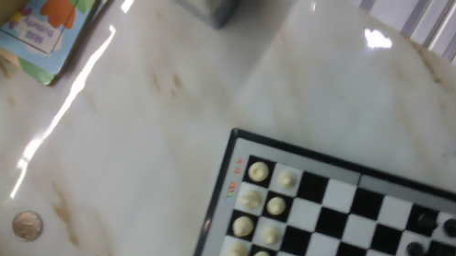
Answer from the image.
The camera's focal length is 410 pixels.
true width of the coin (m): 0.025
